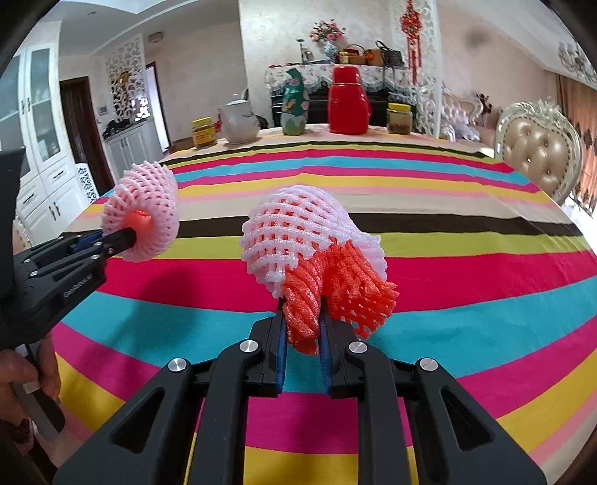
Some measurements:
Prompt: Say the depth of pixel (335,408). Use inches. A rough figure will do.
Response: 5 inches

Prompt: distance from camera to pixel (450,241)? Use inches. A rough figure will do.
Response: 9 inches

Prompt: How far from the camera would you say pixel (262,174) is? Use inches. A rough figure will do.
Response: 17 inches

